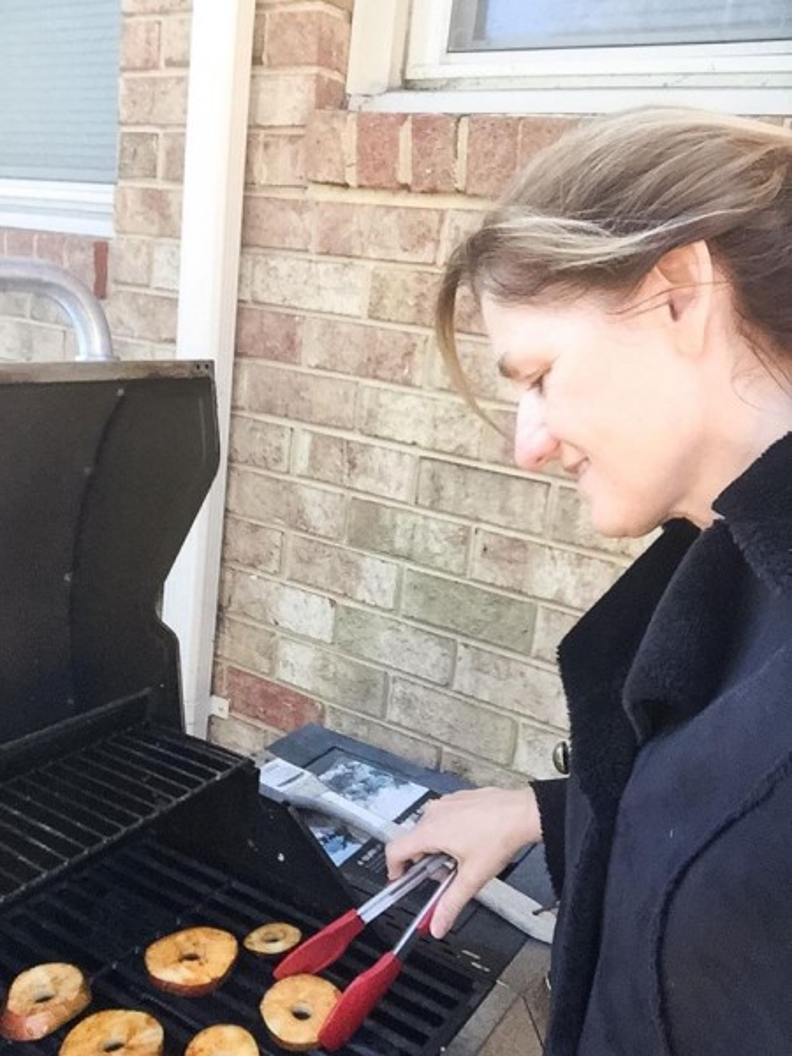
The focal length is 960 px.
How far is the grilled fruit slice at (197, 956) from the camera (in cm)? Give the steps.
Edges: (144, 959), (236, 959)
True size ≈ 9.8 cm
Apparent size = 236 - 144 = 92 px
Depth = focal length × true size / apparent size = 960 × 9.8 / 92 = 102.3 cm
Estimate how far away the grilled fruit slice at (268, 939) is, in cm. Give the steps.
Edges: (248, 951), (296, 927)
True size ≈ 5.9 cm
Apparent size = √((296 - 248)² + (951 - 927)²) = 54 px
Depth = focal length × true size / apparent size = 960 × 5.9 / 54 = 104.9 cm
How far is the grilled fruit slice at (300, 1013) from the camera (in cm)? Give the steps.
Edges: (319, 976), (285, 1049)
True size ≈ 8.1 cm
Apparent size = √((319 - 285)² + (1049 - 976)²) = 81 px
Depth = focal length × true size / apparent size = 960 × 8.1 / 81 = 96.0 cm
